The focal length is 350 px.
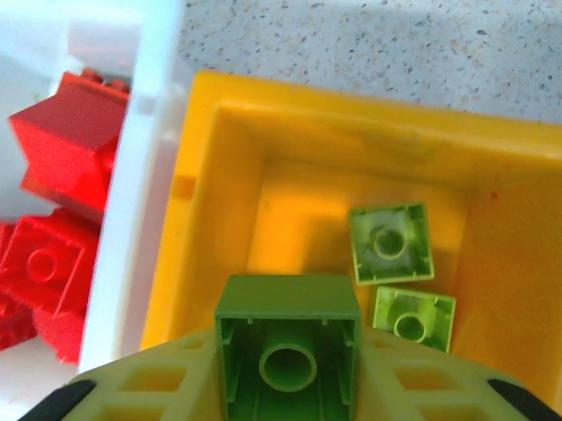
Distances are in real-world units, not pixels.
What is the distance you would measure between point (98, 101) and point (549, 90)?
0.203 m

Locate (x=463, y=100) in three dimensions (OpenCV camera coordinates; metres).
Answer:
(0.088, -0.053, 0.166)

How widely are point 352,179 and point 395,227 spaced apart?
0.034 m

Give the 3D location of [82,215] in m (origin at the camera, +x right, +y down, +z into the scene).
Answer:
(-0.087, 0.002, 0.152)

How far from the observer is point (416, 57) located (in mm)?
170

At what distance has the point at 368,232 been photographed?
14.8 centimetres

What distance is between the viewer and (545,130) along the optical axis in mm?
88

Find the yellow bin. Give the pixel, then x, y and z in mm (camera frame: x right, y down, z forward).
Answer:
(220, 114), at (-17, -27, 100)

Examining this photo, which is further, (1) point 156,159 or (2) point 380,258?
(2) point 380,258

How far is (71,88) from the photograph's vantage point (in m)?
0.149

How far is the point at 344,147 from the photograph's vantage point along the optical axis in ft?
0.382

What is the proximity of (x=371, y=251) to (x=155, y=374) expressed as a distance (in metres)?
0.101

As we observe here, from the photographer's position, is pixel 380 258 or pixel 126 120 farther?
pixel 380 258

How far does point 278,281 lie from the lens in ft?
0.294

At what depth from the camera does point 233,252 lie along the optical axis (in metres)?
0.142

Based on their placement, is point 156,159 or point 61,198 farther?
point 61,198

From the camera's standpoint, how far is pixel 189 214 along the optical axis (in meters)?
0.099
